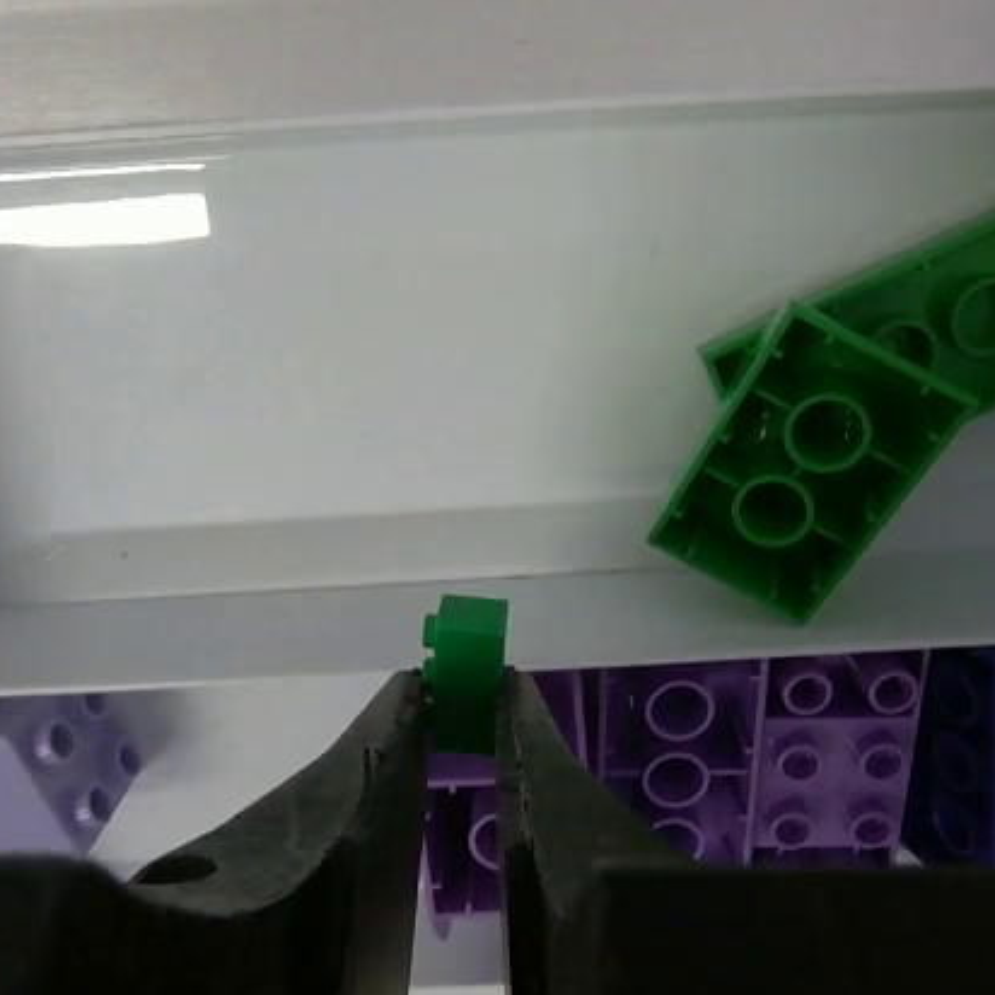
Input: Find: distance between gripper tips and the small green lego @ <467, 629>. Report lengths in centimetres.
Output: Estimated at 1.5 centimetres.
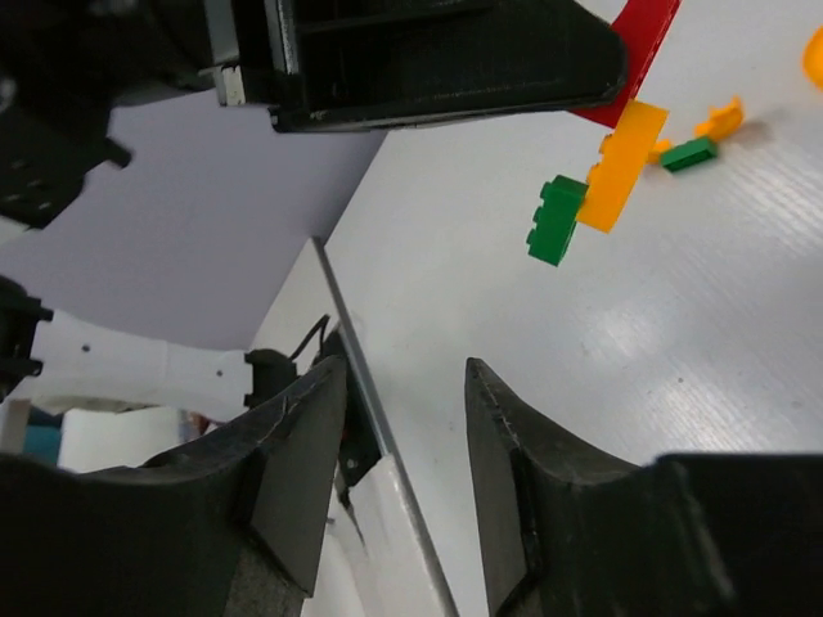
Input: Find: distance between gripper tips and the curved orange lego @ <724, 121>. Report lengths in centimetres.
Output: Estimated at 28.5 centimetres.
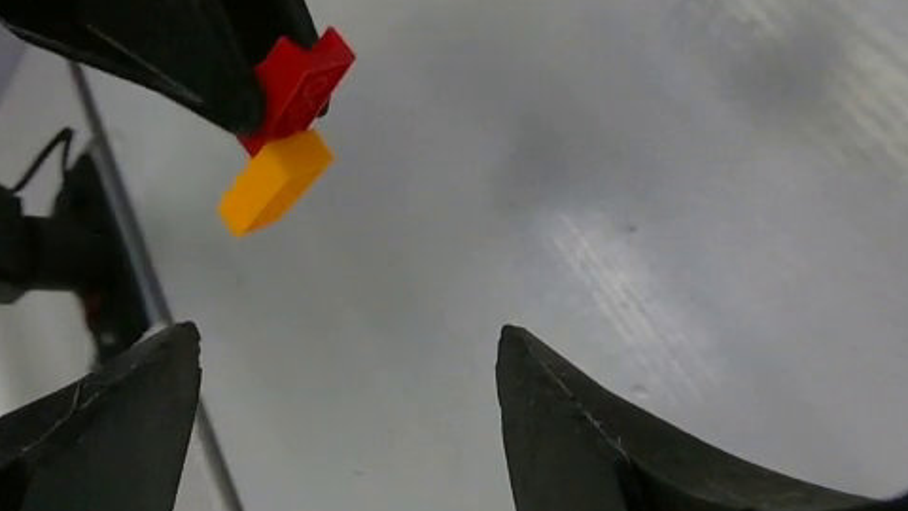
Input: Find: distance between gripper tips and the red lego @ <296, 76>. Report lengths in centimetres.
Output: Estimated at 5.6 centimetres.
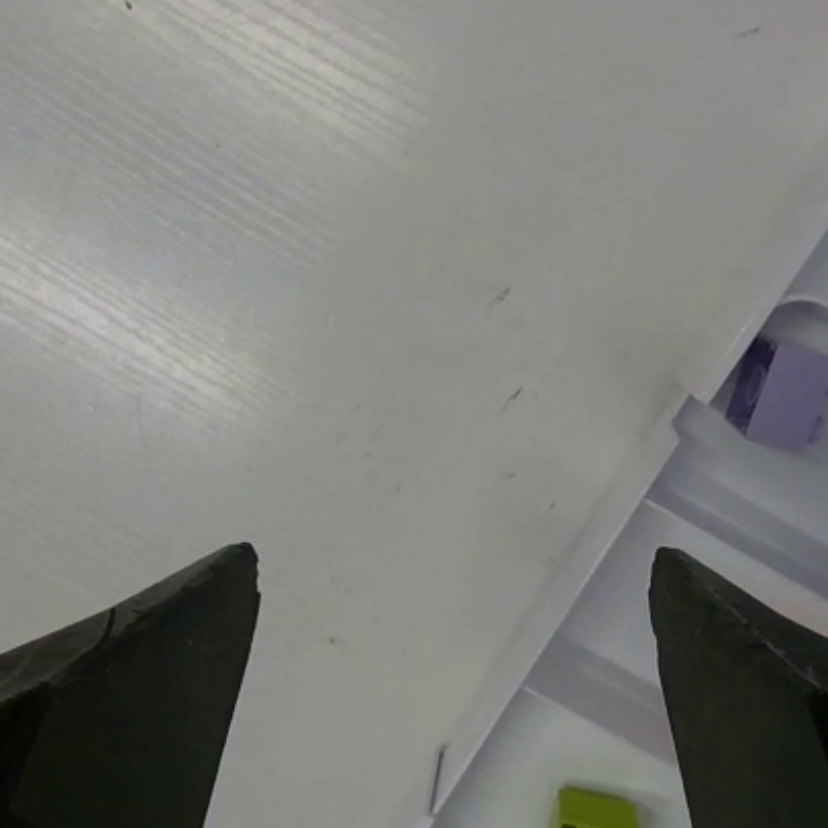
Input: Find: distance between gripper tips and the small green lego @ <596, 826>. Report lengths in centimetres.
Output: Estimated at 20.2 centimetres.
